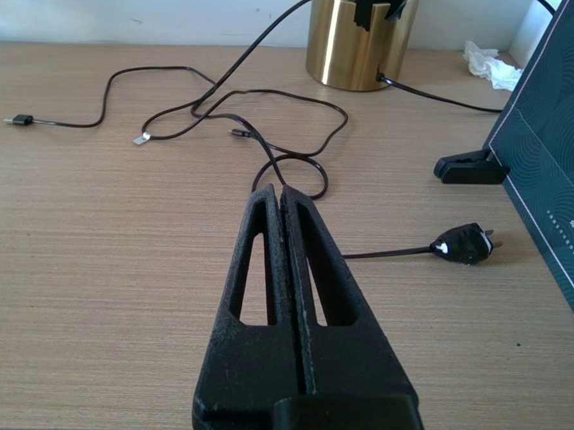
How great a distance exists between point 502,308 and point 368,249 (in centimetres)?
10.5

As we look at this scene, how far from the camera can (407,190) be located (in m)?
0.406

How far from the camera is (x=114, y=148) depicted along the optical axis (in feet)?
1.345

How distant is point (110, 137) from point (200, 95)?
121mm

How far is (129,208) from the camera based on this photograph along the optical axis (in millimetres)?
358

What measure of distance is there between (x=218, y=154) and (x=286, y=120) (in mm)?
94

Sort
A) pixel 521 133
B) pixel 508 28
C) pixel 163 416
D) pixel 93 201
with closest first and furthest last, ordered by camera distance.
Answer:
pixel 163 416 < pixel 93 201 < pixel 521 133 < pixel 508 28

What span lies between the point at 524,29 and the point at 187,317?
0.564 m

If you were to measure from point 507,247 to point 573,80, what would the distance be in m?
0.136

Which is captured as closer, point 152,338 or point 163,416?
point 163,416

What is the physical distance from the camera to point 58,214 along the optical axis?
34.6cm

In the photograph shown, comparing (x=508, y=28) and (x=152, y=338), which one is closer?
(x=152, y=338)

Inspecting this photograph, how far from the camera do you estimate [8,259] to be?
31.0 centimetres

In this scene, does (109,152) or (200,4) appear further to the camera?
(200,4)

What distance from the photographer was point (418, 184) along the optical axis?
1.350ft

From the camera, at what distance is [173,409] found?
0.249 meters

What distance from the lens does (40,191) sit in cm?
36.2

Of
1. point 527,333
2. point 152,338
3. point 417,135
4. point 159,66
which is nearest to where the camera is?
point 152,338

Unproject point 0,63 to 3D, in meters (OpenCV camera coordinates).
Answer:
(-0.373, -0.198, 0.505)

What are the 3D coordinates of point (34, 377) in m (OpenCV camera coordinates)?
(-0.162, 0.104, 0.252)

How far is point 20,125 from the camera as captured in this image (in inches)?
16.70

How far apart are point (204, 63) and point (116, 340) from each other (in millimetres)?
388

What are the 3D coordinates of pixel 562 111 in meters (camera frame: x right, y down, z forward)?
(0.213, -0.081, 0.349)
